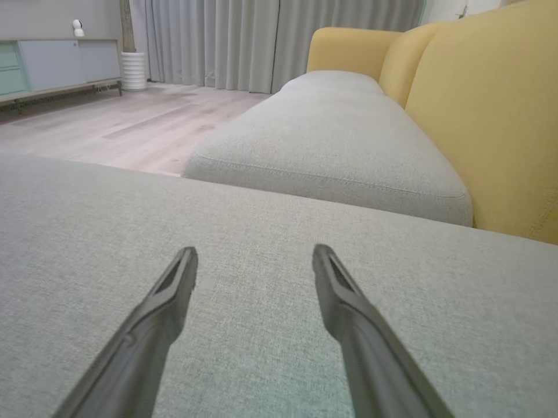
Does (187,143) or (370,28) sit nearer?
(187,143)

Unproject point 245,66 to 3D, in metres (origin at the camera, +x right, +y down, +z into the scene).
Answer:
(-0.415, -1.738, 3.601)

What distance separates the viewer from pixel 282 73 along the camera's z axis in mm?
3582

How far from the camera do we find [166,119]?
85.50 inches

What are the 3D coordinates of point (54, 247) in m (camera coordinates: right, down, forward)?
(-0.175, 0.030, 0.204)

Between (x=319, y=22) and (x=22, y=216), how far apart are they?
3.74 meters

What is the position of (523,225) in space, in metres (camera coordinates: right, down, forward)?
(0.373, 0.026, 0.462)

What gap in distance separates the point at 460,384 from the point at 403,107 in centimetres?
154.8

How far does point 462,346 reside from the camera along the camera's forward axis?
0.571 feet

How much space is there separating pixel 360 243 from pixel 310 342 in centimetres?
12.2

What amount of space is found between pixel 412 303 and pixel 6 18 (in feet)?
10.07

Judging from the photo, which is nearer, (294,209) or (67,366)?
(67,366)

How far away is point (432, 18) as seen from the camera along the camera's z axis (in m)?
2.53

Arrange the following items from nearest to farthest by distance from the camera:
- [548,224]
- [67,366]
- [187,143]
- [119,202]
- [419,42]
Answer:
[67,366] → [119,202] → [548,224] → [419,42] → [187,143]

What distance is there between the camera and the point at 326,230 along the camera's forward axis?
275 millimetres

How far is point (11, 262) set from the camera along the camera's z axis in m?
0.18

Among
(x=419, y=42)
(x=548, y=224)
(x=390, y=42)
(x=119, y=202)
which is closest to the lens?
(x=119, y=202)

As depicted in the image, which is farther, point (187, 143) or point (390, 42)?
point (390, 42)

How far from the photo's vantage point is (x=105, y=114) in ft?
7.14

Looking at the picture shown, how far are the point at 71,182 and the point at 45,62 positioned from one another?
246.0 centimetres

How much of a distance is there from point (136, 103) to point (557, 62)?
2.83m

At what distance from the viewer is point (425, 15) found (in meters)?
2.82

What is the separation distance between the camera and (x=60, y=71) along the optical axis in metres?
2.11
